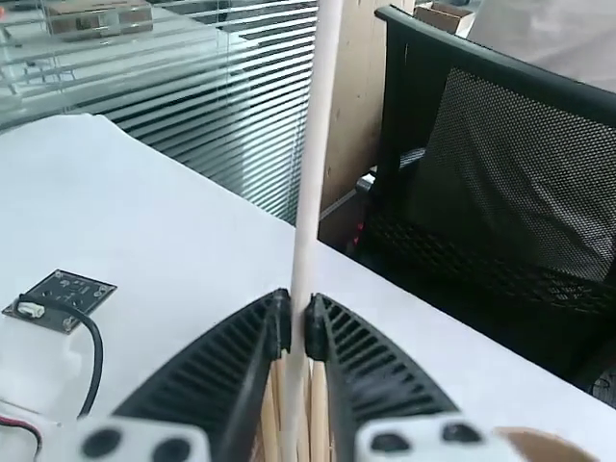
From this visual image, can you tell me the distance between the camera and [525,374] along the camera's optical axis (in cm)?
37.6

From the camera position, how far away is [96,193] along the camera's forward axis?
50.4 centimetres

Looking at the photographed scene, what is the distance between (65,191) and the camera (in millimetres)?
502

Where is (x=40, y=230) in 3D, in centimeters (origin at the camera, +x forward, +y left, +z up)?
(45.1, 26.9, -0.6)

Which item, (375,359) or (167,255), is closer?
(375,359)

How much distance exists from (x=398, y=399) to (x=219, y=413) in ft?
0.114

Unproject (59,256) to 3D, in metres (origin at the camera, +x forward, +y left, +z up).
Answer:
(0.428, 0.237, -0.031)

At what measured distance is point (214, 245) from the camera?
1.514 feet

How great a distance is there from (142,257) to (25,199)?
16.4 centimetres

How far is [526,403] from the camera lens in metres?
0.356

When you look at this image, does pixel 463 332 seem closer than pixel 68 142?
Yes

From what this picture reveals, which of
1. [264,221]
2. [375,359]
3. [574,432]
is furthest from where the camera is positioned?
[264,221]

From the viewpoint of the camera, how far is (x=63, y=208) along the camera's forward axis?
480 mm

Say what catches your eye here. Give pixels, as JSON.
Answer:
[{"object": "black mesh chair", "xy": [500, 192]}, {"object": "single wooden chopstick", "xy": [313, 144]}]

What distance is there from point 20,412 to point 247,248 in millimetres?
236

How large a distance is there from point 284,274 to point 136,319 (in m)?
0.143

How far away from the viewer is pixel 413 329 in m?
0.400

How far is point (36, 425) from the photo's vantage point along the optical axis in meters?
0.309
